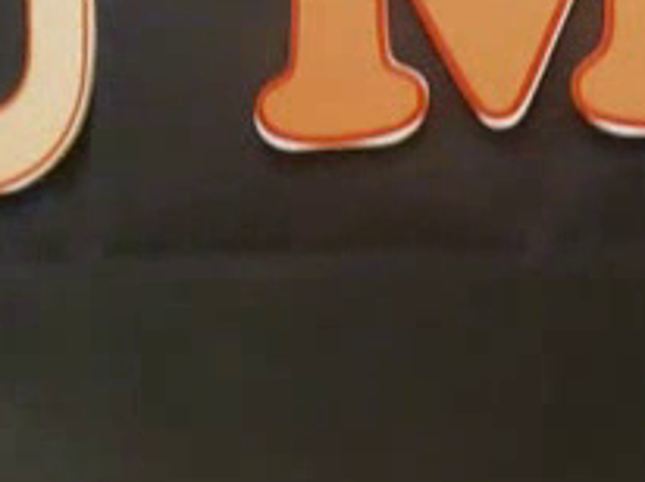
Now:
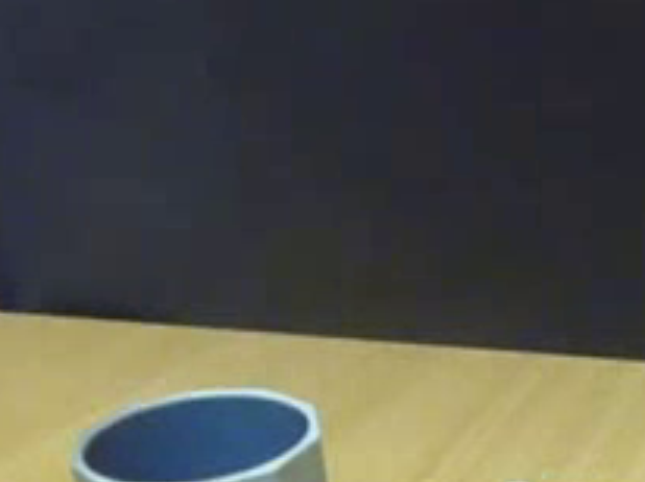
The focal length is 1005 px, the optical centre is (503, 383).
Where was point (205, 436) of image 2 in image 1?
out of view
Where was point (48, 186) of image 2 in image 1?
out of view
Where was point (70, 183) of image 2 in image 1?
out of view
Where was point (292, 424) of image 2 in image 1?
out of view
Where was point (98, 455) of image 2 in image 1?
out of view
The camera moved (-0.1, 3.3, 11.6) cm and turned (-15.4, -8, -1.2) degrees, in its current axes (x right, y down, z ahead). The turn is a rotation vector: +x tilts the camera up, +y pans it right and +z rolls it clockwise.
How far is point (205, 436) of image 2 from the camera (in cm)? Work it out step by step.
Same point in image 1: out of view, so can't triangulate
Depth ≈ 30.3 cm
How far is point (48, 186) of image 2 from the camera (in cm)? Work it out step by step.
Same point in image 1: out of view, so can't triangulate
Depth ≈ 69.8 cm
